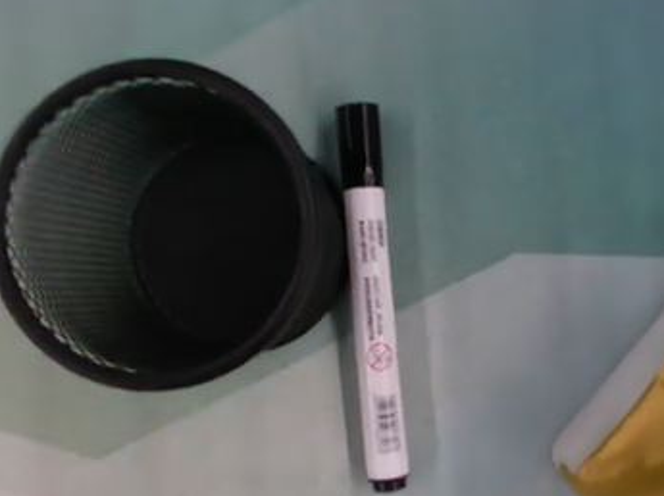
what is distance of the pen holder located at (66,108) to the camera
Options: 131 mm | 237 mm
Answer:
237 mm
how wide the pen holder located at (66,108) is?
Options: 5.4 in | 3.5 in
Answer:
3.5 in
